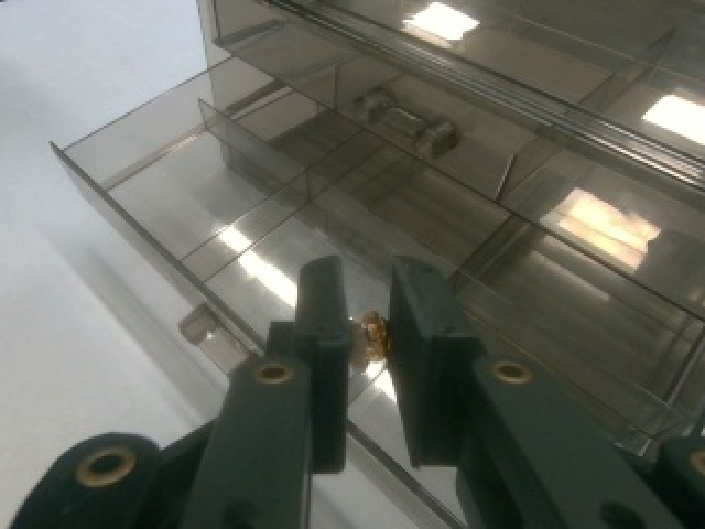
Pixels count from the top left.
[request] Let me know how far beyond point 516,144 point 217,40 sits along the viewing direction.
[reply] It's 3 inches deeper.
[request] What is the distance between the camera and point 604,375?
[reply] 8 inches.
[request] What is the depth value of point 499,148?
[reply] About 6 inches from the camera.
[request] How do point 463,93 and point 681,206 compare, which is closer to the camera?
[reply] Looks like point 681,206.
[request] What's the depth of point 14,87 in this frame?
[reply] Close to 12 inches.
